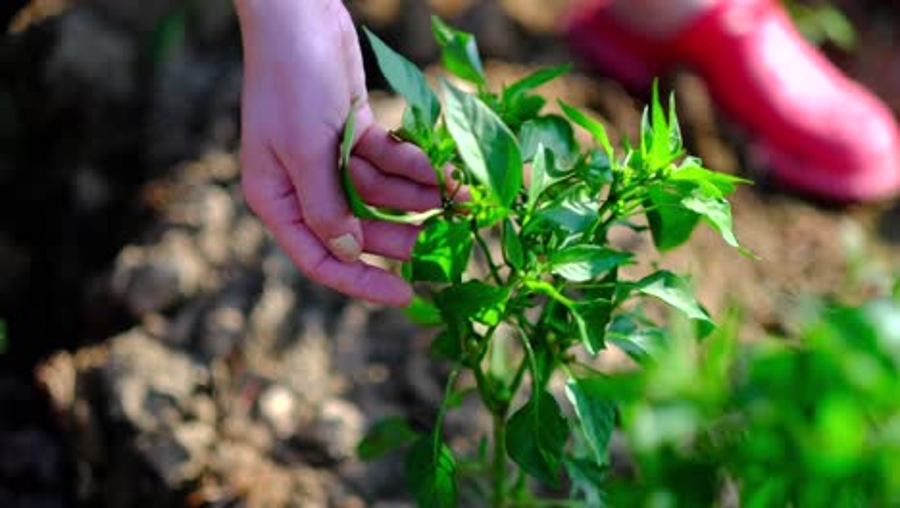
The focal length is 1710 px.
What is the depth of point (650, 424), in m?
0.646
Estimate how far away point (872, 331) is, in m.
0.616
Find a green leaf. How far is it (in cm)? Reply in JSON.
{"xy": [483, 145], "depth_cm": 75.9}
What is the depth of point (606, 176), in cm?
83.3
